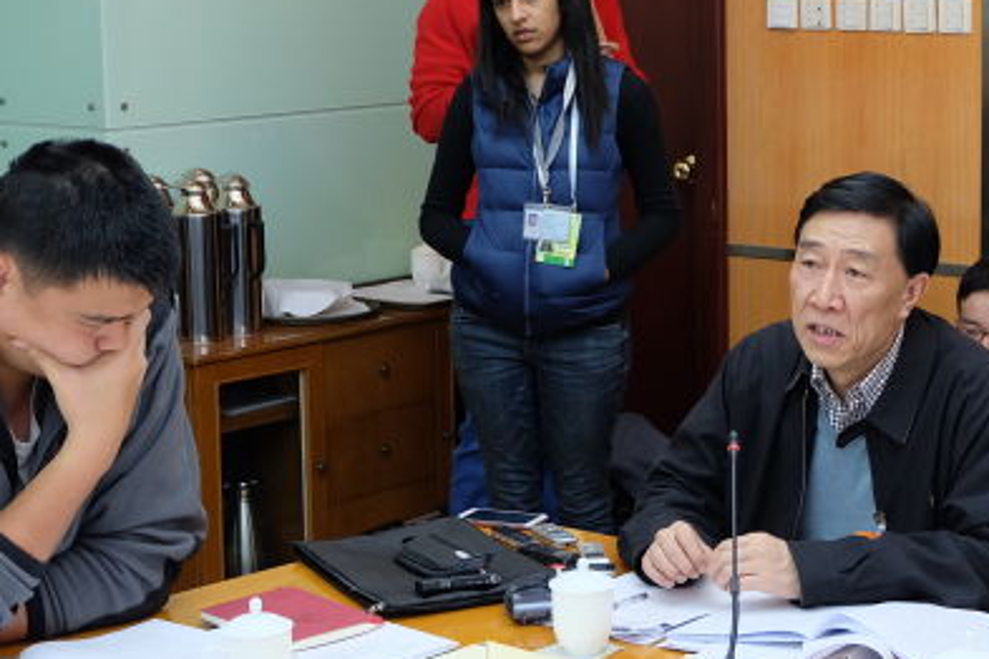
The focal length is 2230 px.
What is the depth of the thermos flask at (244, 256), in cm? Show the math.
Opposite edges: (241, 174), (248, 337)
Real size ≈ 36.6 cm
Size in pixels = √((248 − 241)² + (337 − 174)²) = 163 px
Distance = focal length × real size ÷ size in pixels = 2230 × 36.6 ÷ 163 = 500.7 cm
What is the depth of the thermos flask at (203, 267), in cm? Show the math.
Opposite edges: (200, 170), (202, 343)
Real size ≈ 41.8 cm
Size in pixels = √((202 − 200)² + (343 − 170)²) = 173 px
Distance = focal length × real size ÷ size in pixels = 2230 × 41.8 ÷ 173 = 538.8 cm
